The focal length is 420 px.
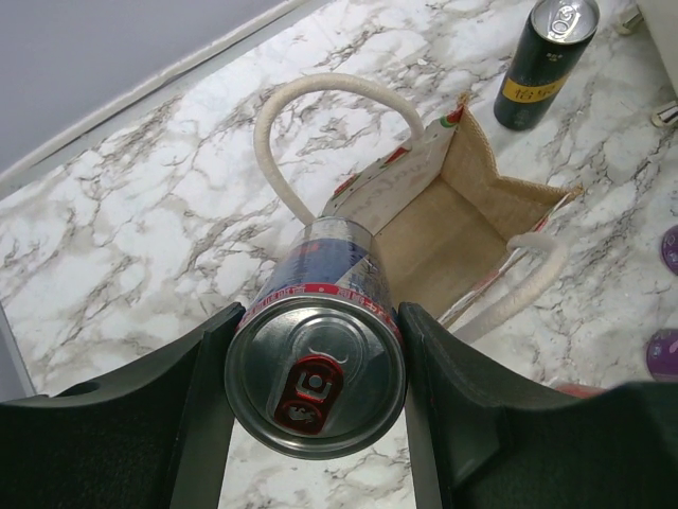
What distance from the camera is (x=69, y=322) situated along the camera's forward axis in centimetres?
48.1

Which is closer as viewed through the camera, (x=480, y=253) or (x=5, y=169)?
(x=480, y=253)

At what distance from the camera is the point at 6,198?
0.53 metres

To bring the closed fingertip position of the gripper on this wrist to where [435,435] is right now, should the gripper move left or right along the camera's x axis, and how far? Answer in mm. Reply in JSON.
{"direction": "right", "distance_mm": 28}

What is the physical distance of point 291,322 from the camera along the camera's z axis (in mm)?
114

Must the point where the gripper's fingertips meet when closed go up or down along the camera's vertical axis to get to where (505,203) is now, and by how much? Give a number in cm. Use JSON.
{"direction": "up", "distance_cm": 6.7}

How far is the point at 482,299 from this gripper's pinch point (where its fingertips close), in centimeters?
33.1

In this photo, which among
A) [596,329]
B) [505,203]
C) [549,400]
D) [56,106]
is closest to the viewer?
[549,400]

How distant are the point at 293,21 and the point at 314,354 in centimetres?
54.9

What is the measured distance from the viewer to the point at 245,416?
0.12m

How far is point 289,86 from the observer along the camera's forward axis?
237 mm

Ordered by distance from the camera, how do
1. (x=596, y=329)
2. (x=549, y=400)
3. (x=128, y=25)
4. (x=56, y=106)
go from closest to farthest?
(x=549, y=400)
(x=596, y=329)
(x=128, y=25)
(x=56, y=106)

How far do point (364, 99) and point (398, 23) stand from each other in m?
0.11

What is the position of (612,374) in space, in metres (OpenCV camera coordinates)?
(0.272, 0.115, 0.414)

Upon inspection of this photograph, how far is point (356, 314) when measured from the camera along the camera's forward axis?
113mm

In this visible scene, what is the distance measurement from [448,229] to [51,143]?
0.52m

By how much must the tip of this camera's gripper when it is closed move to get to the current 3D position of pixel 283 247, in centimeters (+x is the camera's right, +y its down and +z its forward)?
(-6.1, -3.3, 32.6)

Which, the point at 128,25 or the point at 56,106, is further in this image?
the point at 56,106

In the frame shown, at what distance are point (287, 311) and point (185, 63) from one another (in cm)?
54.5

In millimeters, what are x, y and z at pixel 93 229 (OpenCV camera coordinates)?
(-305, -37, 504)

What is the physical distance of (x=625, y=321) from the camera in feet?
1.39

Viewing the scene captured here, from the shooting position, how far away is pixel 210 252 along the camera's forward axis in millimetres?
483

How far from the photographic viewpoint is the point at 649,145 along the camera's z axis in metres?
0.46

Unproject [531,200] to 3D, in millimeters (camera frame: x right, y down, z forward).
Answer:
(147, -46, 322)

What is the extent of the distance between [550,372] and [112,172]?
0.56m

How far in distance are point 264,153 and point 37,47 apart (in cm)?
38.2
